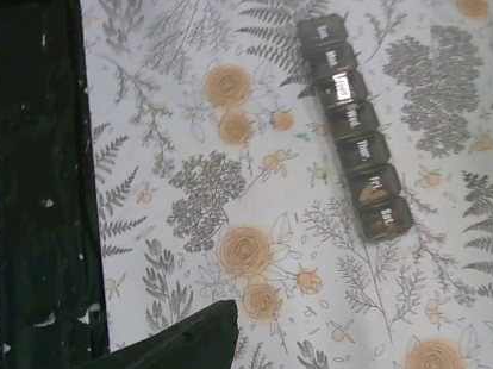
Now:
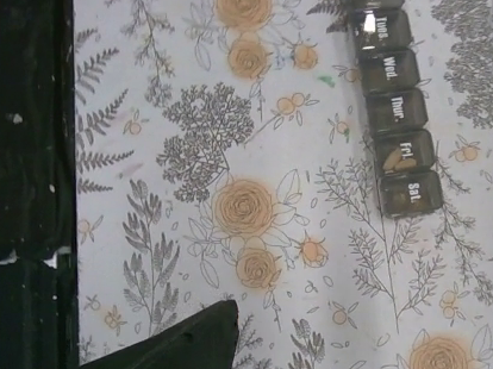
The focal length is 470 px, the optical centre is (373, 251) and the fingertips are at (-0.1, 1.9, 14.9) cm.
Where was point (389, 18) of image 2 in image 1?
[348, 79]
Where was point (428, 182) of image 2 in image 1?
[398, 207]
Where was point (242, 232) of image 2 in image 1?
[245, 272]
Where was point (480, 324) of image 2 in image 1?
[464, 325]
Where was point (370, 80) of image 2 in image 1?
[338, 131]
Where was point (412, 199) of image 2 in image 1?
[386, 222]
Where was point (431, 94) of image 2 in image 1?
[392, 136]
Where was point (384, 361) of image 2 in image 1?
out of view
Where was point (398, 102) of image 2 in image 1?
[363, 145]
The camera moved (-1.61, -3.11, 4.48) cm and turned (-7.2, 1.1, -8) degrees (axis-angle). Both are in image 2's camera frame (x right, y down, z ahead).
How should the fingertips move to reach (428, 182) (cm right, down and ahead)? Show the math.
Match in image 1: (398, 207)
Lens distortion: small
Corrected for the turn = (398, 207) rotated by (7.2, -1.1, 8) degrees = (400, 150)
Parallax in y = 150 - 182 = -32 px
Pixels from centre = 150 - 251 = -101 px
Depth = (focal length * move down - pixels from centre * move ahead) / parallax = (470 * (-3.11) - (-101) * 4.48) / (-32) = (-1461.7 - (-452.48)) / (-32) = -1009.22 / (-32) = 31.5 cm
Right of the camera = (x - centre x) * depth / focal length = (428 - 373) * 31.5 / 470 = 3.7 cm
Down from the camera = (y - centre y) * depth / focal length = (182 - 251) * 31.5 / 470 = -4.6 cm
From the fingertips = (right, down, depth) - fingertips = (3.7, -4.6, 31.5) - (-0.1, 1.9, 14.9) = (3.8, -6.5, 16.6) cm
If I closed now, would that point be between the fingertips? no
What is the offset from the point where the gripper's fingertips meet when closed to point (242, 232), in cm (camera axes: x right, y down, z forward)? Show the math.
Match in image 1: (245, 272)
Lens distortion: small
Corrected for the turn = (245, 272) rotated by (7.2, -1.1, 8) degrees = (237, 194)
Parallax in y = 194 - 232 = -38 px
Pixels from centre = 194 - 251 = -57 px
Depth = (focal length * move down - pixels from centre * move ahead) / parallax = (470 * (-3.11) - (-57) * 4.48) / (-38) = (-1461.7 - (-255.36)) / (-38) = -1206.34 / (-38) = 31.7 cm
Right of the camera = (x - centre x) * depth / focal length = (242 - 373) * 31.7 / 470 = -8.8 cm
Down from the camera = (y - centre y) * depth / focal length = (232 - 251) * 31.7 / 470 = -1.3 cm
From the fingertips = (right, down, depth) - fingertips = (-8.8, -1.3, 31.7) - (-0.1, 1.9, 14.9) = (-8.7, -3.2, 16.8) cm
If I closed now, would that point be between the fingertips? no
